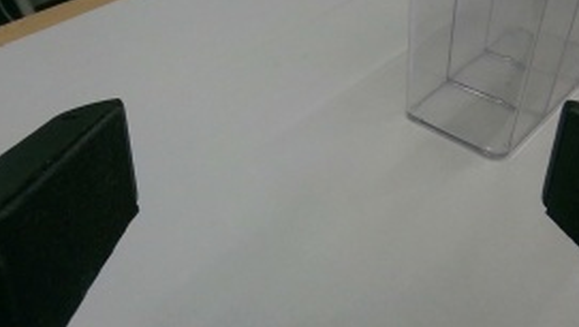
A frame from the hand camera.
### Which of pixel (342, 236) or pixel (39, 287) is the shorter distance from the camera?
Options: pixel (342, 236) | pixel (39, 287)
pixel (39, 287)

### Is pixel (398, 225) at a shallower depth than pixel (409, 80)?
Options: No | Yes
Yes

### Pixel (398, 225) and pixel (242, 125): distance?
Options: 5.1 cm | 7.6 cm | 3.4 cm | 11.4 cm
11.4 cm

